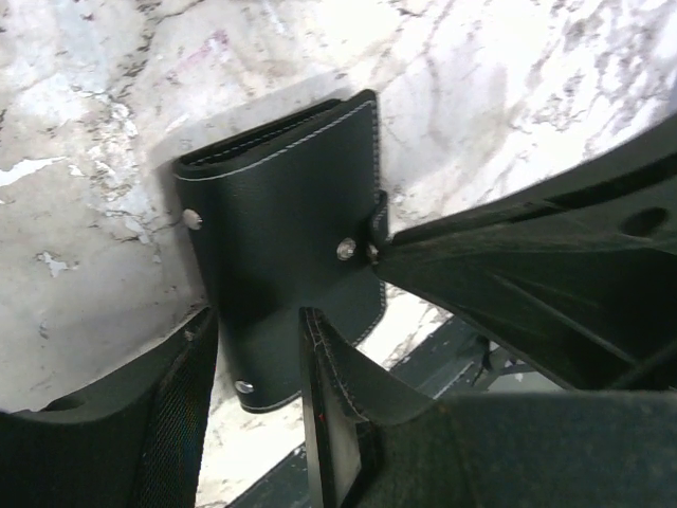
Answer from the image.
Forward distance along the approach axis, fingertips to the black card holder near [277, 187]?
In the pointing direction, the distance still to close between the jaws and the black card holder near [277, 187] is 2 cm.
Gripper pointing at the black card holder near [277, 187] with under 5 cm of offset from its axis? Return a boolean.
True
